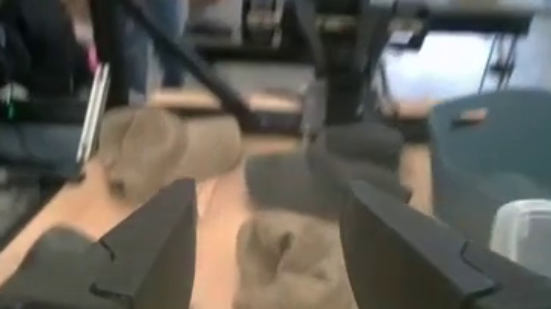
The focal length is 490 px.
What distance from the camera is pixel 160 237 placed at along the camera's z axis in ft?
0.243

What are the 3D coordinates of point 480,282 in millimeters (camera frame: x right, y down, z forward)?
(26, 16, 68)

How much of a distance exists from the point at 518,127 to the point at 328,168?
0.221 metres

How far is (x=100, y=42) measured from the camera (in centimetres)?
72.9

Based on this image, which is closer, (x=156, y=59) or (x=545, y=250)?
(x=545, y=250)

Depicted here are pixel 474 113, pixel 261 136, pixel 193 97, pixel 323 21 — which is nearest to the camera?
pixel 323 21

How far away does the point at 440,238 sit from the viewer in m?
0.081

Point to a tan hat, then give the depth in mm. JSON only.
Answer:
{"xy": [286, 279], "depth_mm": 383}

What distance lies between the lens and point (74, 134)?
83.3cm

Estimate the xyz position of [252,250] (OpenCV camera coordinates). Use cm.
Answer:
(-2.2, 8.8, 45.7)

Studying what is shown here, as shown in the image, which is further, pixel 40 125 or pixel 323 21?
pixel 40 125

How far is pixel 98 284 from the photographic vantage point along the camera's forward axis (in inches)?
2.38

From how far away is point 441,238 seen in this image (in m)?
0.081

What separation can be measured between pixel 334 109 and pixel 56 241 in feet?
1.441

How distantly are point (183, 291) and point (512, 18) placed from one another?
1033 mm

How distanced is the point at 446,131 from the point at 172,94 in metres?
0.512

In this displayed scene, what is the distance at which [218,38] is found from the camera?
3.481 ft

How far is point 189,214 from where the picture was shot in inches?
3.41
